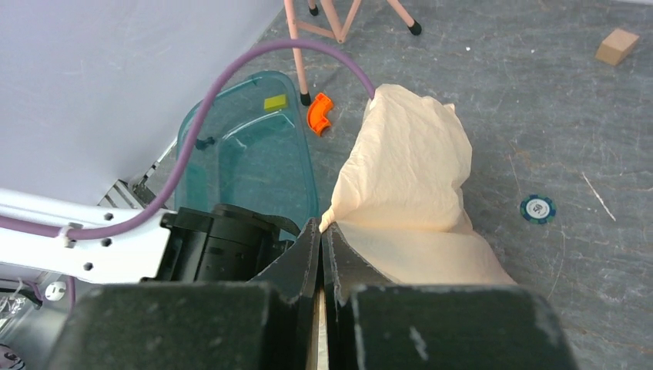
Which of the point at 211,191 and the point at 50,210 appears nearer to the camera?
the point at 50,210

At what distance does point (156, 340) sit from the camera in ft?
0.101

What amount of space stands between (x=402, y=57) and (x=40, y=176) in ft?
2.472

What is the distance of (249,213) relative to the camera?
0.260 metres

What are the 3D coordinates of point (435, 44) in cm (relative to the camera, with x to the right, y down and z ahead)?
(20.0, -25.7, 59.9)

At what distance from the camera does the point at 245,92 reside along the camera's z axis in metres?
0.651

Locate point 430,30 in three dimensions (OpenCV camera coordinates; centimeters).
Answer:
(19.6, -29.1, 61.7)

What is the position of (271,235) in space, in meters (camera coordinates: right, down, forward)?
(-0.042, 0.039, 0.264)

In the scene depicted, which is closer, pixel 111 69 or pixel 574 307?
pixel 574 307

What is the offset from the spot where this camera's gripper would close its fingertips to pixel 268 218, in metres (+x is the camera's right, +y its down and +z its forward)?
(-0.045, 0.009, 0.122)

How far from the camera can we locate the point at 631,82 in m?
0.454

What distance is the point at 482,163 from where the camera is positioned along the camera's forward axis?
48.5 centimetres

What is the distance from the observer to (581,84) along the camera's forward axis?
0.478m

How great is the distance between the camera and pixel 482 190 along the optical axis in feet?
1.544

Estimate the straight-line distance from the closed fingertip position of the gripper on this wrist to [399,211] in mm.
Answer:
131

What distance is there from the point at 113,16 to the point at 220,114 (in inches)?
10.53

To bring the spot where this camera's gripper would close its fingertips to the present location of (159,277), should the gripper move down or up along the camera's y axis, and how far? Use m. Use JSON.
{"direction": "down", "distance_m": 0.045}

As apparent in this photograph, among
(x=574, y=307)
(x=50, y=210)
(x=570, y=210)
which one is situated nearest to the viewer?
(x=50, y=210)

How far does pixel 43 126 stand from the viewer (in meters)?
0.629

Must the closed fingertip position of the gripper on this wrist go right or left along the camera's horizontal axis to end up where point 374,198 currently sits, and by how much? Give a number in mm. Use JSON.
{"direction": "right", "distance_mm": 39}

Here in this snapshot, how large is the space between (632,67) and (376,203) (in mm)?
477

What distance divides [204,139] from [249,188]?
0.565ft

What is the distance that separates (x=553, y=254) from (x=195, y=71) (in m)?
0.805

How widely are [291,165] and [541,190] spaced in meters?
0.394

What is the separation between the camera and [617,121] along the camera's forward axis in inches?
17.38

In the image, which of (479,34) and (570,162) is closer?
(570,162)

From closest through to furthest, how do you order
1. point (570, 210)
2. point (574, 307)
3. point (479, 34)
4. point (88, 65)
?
point (574, 307) < point (570, 210) < point (479, 34) < point (88, 65)
